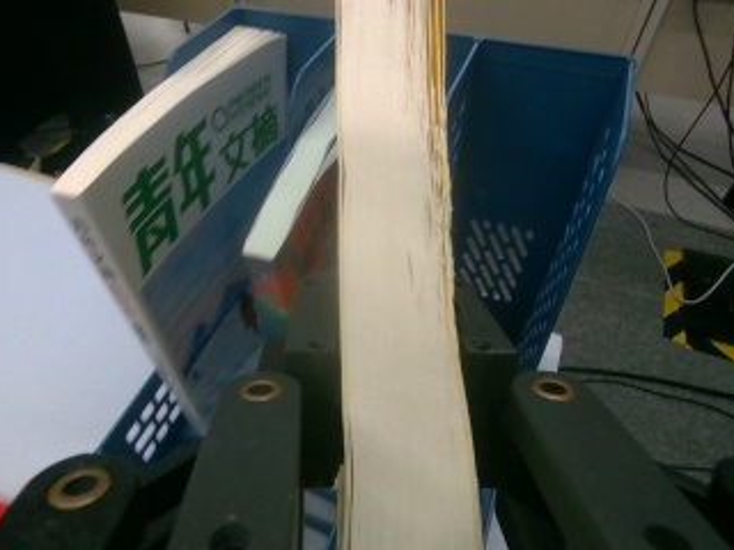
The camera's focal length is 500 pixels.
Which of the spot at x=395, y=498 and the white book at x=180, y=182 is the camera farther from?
I'd go with the white book at x=180, y=182.
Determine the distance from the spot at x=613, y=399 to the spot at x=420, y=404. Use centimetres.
I'd say 121.7 cm.
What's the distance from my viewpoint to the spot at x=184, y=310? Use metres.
Somewhere near 0.323 m.
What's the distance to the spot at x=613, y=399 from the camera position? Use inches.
It's 44.7 in away.
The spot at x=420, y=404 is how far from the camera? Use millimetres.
It's roughly 73 mm from the lens.
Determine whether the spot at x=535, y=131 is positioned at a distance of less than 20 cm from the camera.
No.
